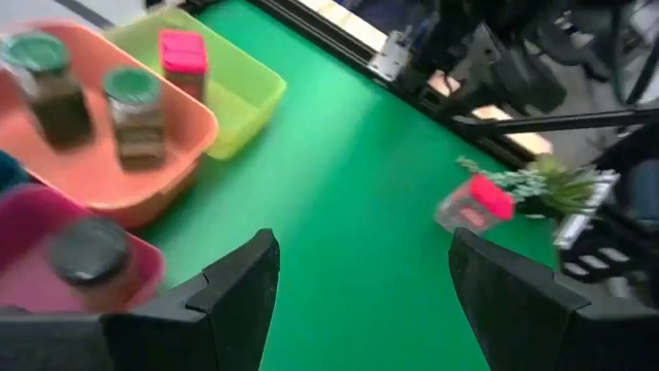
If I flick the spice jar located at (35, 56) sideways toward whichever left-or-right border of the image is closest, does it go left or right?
left
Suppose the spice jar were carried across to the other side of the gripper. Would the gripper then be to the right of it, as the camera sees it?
no
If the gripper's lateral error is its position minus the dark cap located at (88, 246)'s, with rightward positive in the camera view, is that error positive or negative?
positive
